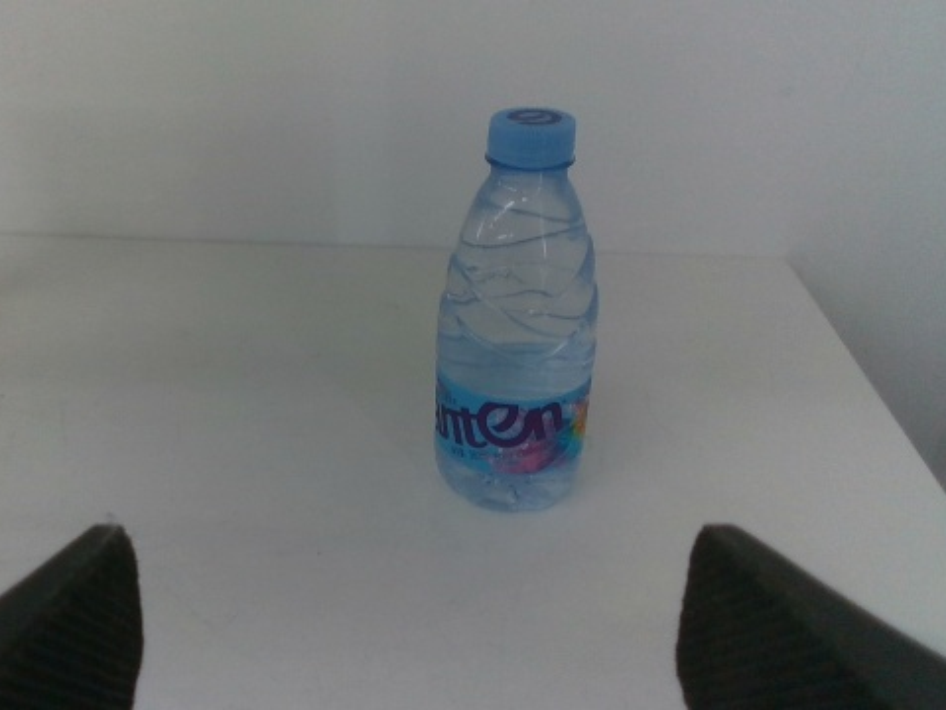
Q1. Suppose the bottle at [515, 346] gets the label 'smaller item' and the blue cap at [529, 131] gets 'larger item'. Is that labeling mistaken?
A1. yes

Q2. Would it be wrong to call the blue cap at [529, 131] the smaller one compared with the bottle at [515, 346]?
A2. no

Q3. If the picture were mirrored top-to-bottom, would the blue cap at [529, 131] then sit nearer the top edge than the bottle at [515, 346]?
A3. no

